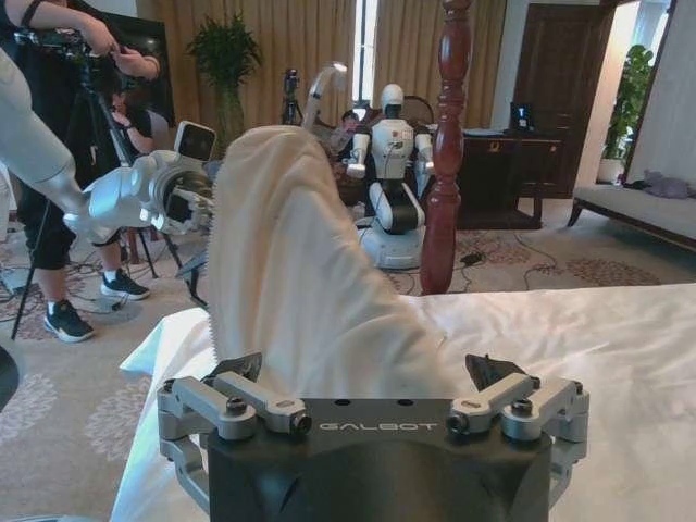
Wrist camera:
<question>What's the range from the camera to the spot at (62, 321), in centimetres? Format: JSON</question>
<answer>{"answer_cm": 193.8}</answer>
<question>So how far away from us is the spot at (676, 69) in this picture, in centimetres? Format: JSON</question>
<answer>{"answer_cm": 360.3}</answer>
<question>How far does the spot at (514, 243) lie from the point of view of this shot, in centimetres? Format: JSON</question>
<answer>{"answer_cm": 343.5}</answer>
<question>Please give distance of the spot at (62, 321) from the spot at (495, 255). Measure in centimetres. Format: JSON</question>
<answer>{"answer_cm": 272.3}</answer>
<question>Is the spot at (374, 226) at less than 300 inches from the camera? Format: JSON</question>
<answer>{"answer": true}</answer>
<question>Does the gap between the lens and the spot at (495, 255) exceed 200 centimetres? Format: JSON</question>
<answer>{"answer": true}</answer>
